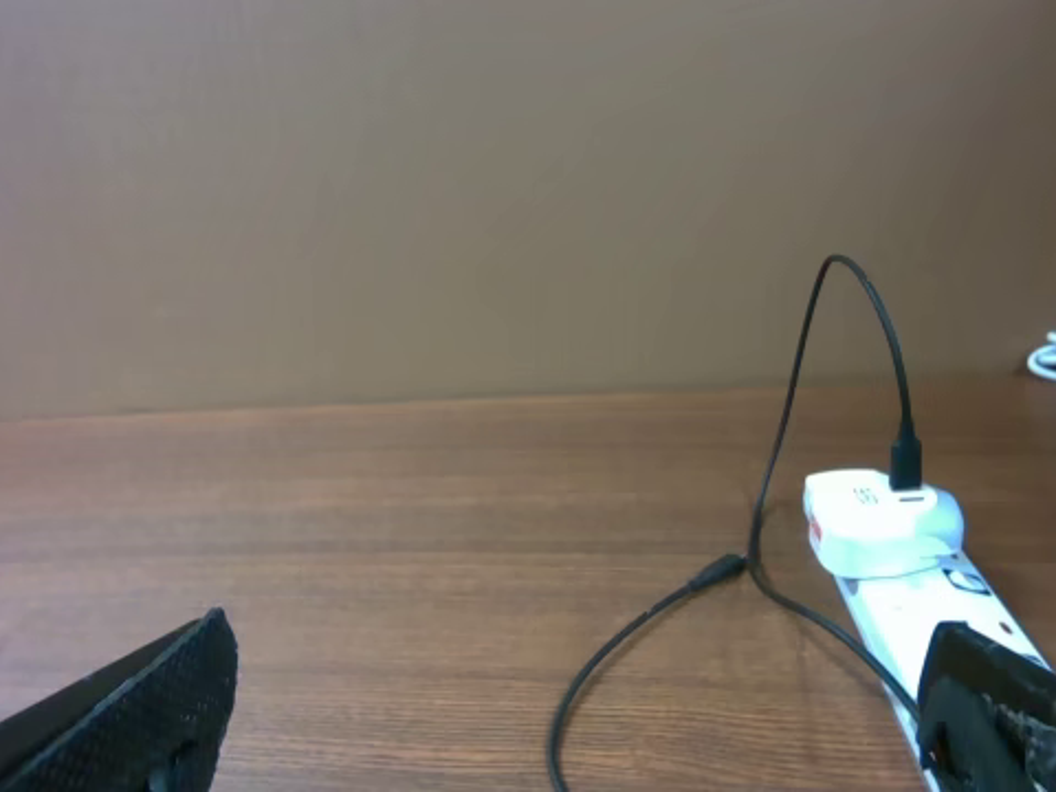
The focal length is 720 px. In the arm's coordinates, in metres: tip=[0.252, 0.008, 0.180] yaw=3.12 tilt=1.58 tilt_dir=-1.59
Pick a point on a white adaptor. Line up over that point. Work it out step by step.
White adaptor: pixel (885, 535)
Going straight down, the gripper lands: below the image
Offset right in the image ≈ 0.130 m
Offset up in the image ≈ 0.205 m
Image right, in the arm's axes = (cos(yaw), sin(yaw)) = (cos(3.12), sin(3.12)) = (-1.000, 0.022)
Image up, in the arm's axes = (-sin(yaw), cos(yaw)) = (-0.022, -1.000)
Move = offset right * image right + offset up * image up = 0.130 * (-1.000, 0.022) + 0.205 * (-0.022, -1.000) = (-0.135, -0.202) m
Target = tip + move = (0.252, 0.008) + (-0.135, -0.202) = (0.117, -0.194) m
Length of the move = sqrt((-0.135)^2 + (-0.202)^2) = 0.243 m
Lined up to begin with (within 0.02 m)? 0.243 >= 0.02, so no
